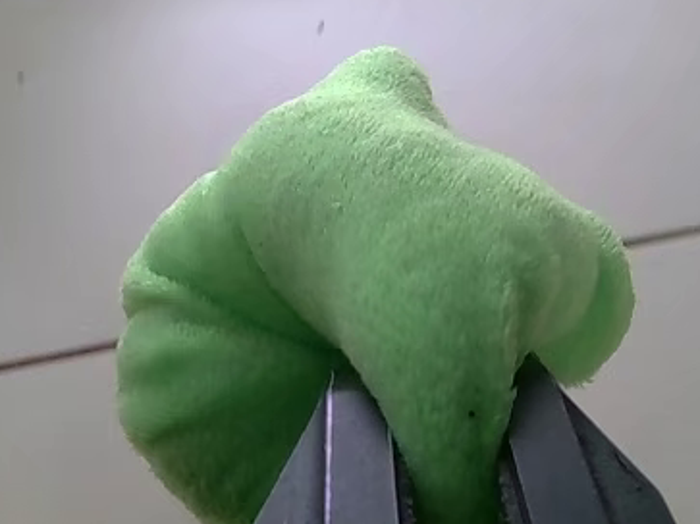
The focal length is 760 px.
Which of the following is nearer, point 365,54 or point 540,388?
point 540,388

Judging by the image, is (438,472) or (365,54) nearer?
(438,472)

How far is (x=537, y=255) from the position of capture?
7.9 centimetres

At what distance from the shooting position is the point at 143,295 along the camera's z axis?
0.111 m

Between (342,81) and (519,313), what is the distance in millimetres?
55

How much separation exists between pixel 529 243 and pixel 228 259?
0.043 meters

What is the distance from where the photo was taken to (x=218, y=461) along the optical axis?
97 millimetres

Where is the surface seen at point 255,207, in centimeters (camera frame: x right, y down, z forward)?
(-1.2, -0.7, 10.0)

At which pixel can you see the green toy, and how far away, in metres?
(367, 270), 0.082 metres

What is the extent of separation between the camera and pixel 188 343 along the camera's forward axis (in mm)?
104

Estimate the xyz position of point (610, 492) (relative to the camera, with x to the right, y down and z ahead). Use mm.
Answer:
(23, 20, 66)

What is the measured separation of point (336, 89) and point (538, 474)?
6.7 centimetres

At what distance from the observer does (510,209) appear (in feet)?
0.265

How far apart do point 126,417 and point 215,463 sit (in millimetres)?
16

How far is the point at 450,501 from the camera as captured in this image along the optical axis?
69 millimetres

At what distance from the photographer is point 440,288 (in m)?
0.075

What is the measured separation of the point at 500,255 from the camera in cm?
7.7
